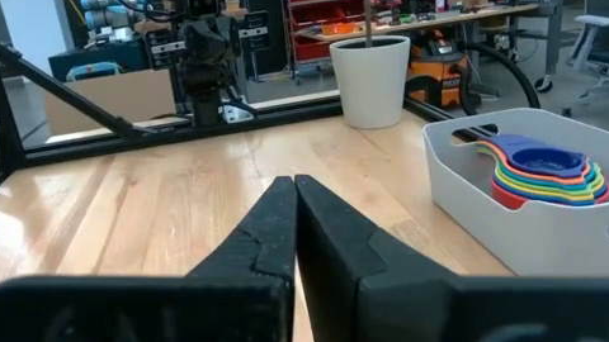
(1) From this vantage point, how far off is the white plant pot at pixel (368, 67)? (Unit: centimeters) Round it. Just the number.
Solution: 64
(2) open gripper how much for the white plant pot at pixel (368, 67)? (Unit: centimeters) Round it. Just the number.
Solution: 11
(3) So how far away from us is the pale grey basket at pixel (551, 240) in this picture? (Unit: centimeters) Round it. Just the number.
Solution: 29
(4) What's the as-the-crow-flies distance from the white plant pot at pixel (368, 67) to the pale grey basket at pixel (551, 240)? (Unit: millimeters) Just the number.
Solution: 392
